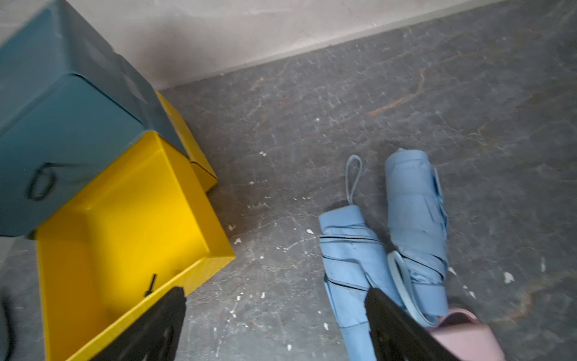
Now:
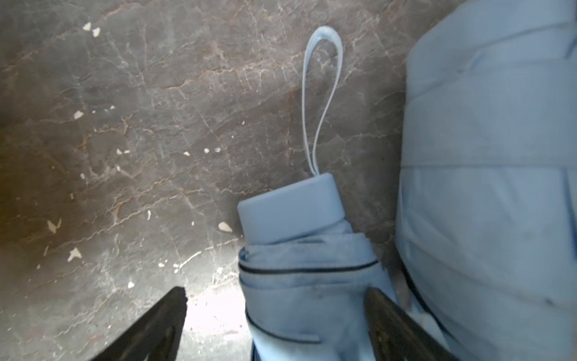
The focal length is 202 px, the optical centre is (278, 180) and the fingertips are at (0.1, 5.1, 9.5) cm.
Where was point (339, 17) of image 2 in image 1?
[360, 151]
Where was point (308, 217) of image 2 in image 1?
[348, 219]
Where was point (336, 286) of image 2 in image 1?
[361, 244]
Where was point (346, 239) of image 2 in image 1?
[364, 229]
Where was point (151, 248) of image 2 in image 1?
[274, 240]
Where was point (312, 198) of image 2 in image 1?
[350, 212]
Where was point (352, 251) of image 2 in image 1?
[367, 233]
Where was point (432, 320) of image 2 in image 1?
[398, 253]
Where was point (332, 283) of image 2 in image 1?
[359, 242]
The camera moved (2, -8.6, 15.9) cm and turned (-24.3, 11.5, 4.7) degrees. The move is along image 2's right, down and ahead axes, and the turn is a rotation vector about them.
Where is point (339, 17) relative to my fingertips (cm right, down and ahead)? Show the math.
Match in image 1: (360, 151)
Lens distortion: small, but non-square pixels can throw off triangulation
Depth ≈ 11.5 cm
Right of the camera ≈ 3.5 cm
Down from the camera ≈ -8.7 cm
Offset = (right, down, depth) - fingertips = (3.5, -8.7, 11.5) - (0.1, 5.1, 9.5) = (3.4, -13.8, 2.0) cm
Is that point where the fingertips would close? no
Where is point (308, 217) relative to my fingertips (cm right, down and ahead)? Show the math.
Match in image 1: (348, 219)
Lens distortion: small
Corrected for the turn = (348, 219) rotated by (24.3, -11.5, -4.7) degrees = (304, 128)
Disparity in y = 128 - 217 = -89 px
Pixels from centre = 128 - 180 = -52 px
Depth = (focal length · move down - pixels from centre · move ahead) / disparity = (202 · (-8.6) - (-52) · 15.9) / (-89) = (-1737.2 - (-826.8)) / (-89) = -910.4 / (-89) = 10.2 cm
Right of the camera ≈ 1.5 cm
Down from the camera ≈ 1.7 cm
Offset = (right, down, depth) - fingertips = (1.5, 1.7, 10.2) - (0.1, 5.1, 9.5) = (1.4, -3.4, 0.7) cm
Is that point where the fingertips would close? no
